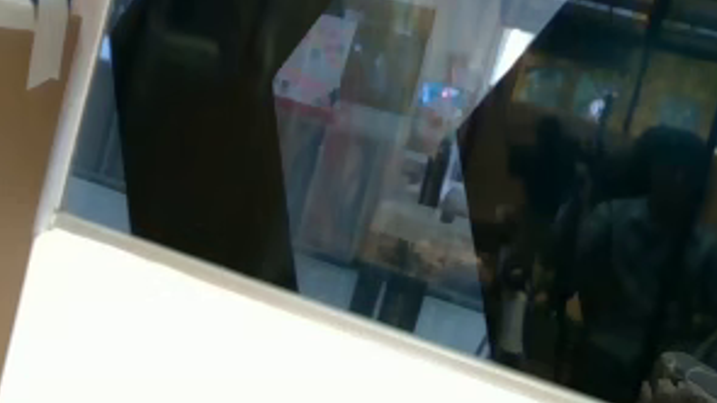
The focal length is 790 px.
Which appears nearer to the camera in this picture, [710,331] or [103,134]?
[710,331]

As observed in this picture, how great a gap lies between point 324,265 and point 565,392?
266 millimetres

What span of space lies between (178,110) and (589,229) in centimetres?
45.0

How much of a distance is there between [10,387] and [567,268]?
630mm

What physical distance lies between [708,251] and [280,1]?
49.0 cm

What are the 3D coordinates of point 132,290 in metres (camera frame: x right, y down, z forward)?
(-0.251, 0.097, 0.875)

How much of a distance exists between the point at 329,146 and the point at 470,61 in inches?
6.71

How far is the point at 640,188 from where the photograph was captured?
0.776 m

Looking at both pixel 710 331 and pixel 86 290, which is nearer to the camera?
pixel 710 331

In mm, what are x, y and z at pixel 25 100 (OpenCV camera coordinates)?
(-339, -102, 777)

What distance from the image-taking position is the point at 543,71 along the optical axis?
781 millimetres

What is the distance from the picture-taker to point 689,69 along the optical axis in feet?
2.476

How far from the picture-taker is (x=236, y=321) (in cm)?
84.8

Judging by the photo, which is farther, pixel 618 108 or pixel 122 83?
pixel 122 83

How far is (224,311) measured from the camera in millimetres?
852

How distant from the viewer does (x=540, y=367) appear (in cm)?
81.2

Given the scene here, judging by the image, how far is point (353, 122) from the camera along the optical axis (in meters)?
0.826

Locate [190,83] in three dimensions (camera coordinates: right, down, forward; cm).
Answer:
(-18.7, -13.1, 86.1)

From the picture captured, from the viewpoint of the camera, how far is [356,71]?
2.687 ft

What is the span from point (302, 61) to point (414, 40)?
12.1 centimetres

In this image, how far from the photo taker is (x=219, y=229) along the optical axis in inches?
34.30
